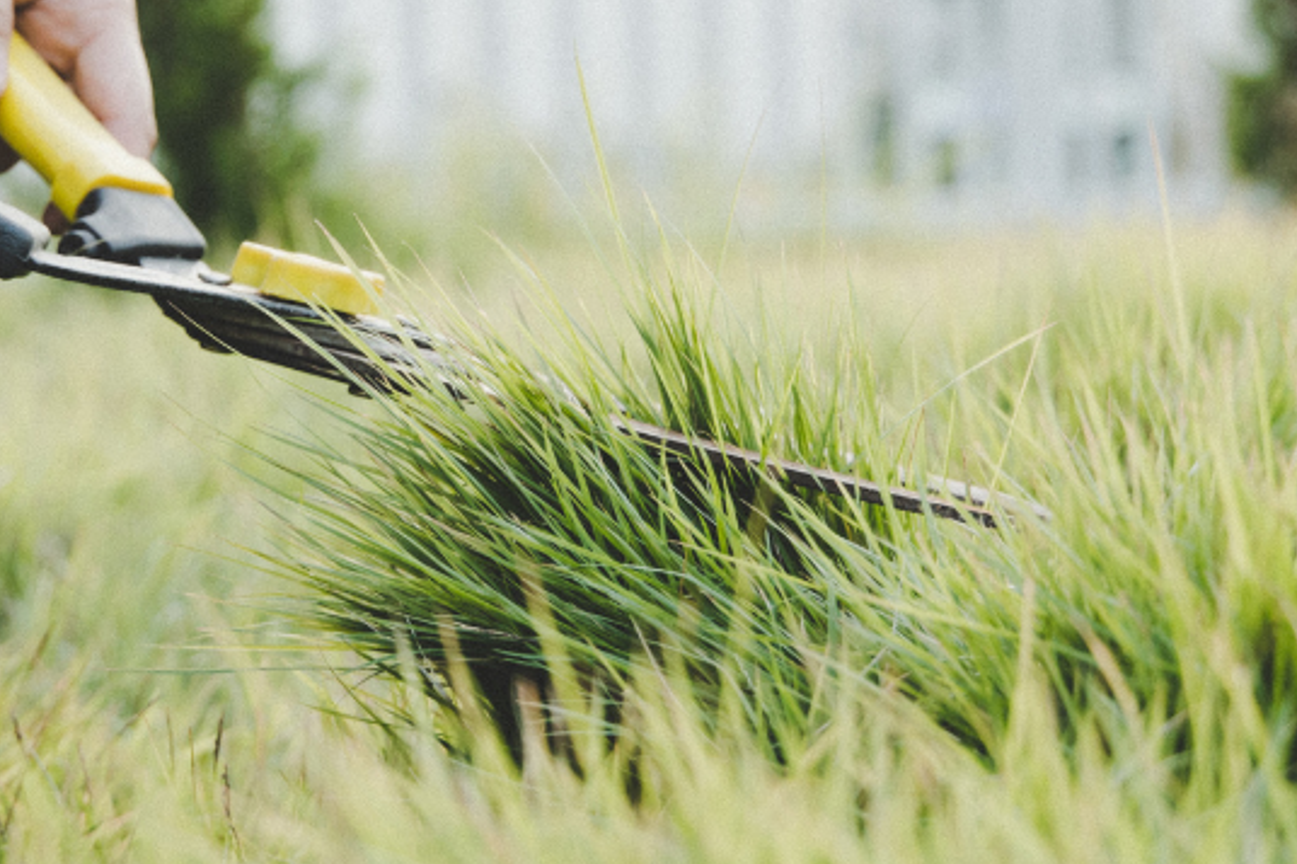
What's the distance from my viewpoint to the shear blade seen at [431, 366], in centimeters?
74.4
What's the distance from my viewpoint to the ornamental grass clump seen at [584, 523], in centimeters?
71.2
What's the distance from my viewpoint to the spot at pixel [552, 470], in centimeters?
70.8
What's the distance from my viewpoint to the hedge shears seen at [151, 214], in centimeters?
86.2
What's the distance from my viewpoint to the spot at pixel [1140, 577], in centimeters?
62.6
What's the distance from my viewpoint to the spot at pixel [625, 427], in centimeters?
71.6
